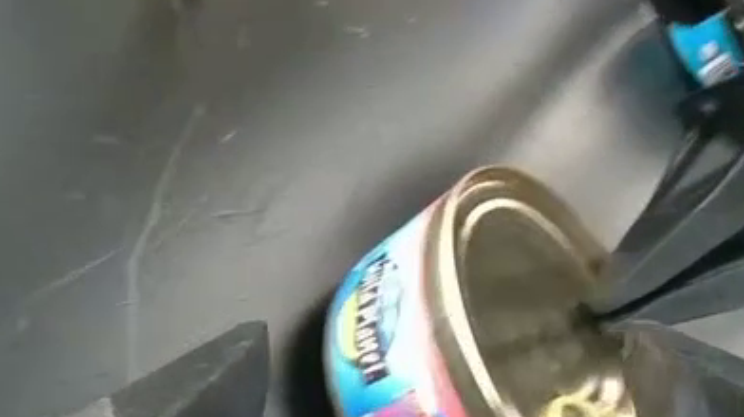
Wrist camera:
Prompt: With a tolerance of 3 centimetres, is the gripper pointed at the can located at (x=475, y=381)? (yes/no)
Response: yes

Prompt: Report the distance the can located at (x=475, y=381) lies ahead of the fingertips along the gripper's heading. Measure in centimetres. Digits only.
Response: 1.0

